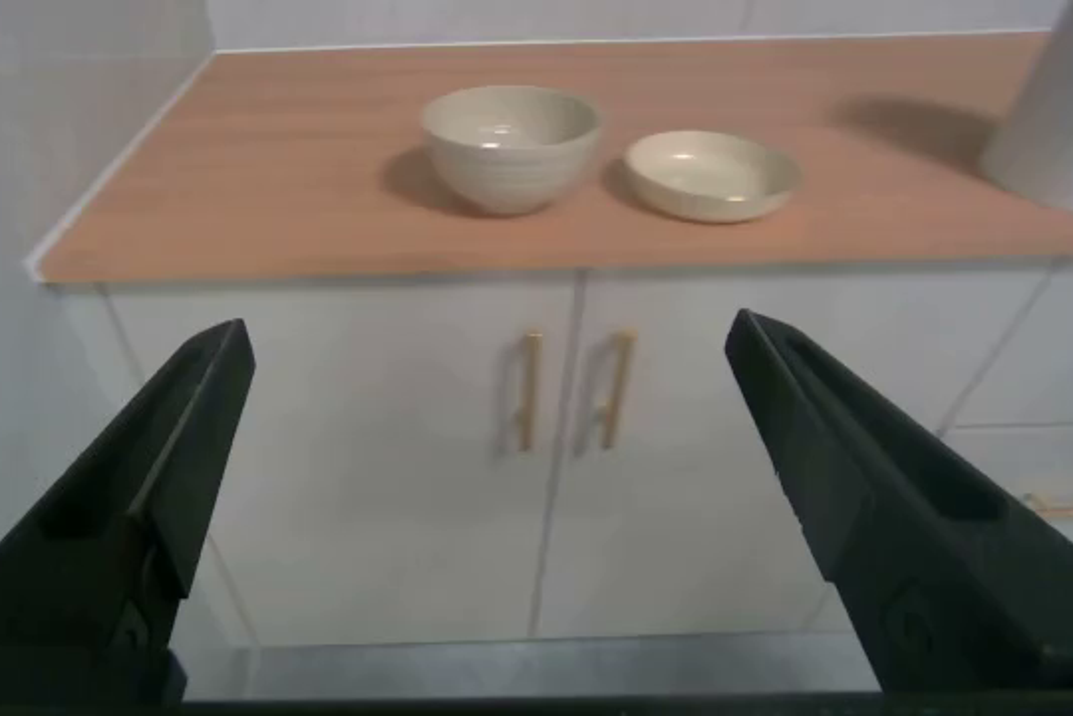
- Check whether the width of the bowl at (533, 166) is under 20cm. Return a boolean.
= true
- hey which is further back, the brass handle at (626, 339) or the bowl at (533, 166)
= brass handle
